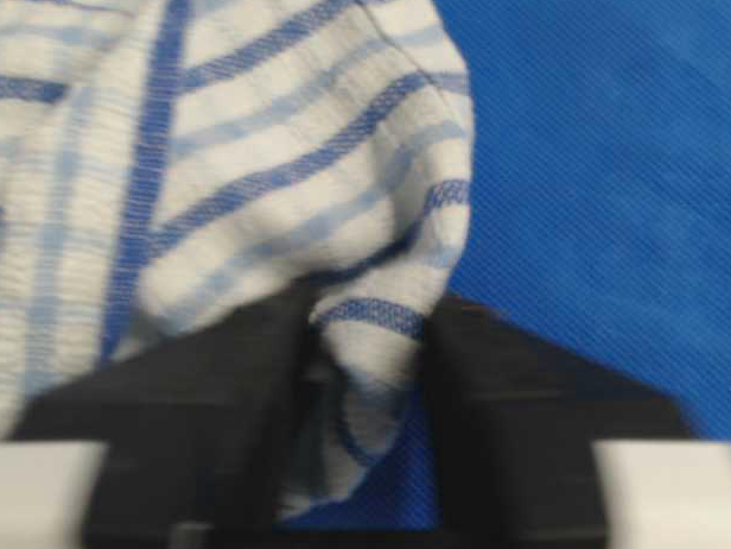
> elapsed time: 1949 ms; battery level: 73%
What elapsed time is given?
The elapsed time is 1949 ms.
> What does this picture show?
A black gripper is at a white cloth with blue stripes, over a blue textured surface.
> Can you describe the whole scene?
A white cloth with dark and light blue stripes lies bunched up over a bright blue, textured surface. Two blurry black gripper fingers reach in from the bottom, with part of the cloth between them. Blurry white patches show in the two bottom corners.
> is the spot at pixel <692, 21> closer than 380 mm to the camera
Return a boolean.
True
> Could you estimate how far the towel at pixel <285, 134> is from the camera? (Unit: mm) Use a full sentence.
The towel at pixel <285, 134> is at a depth of 140 mm.
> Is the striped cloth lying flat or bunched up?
It is bunched up.
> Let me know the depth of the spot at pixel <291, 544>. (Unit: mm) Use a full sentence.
In this image, the depth of the spot at pixel <291, 544> is roughly 84 mm.
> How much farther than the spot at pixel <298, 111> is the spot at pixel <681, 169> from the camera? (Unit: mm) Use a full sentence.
The distance from the camera to the spot at pixel <681, 169> minus the distance to the spot at pixel <298, 111> comes out to 22 mm.
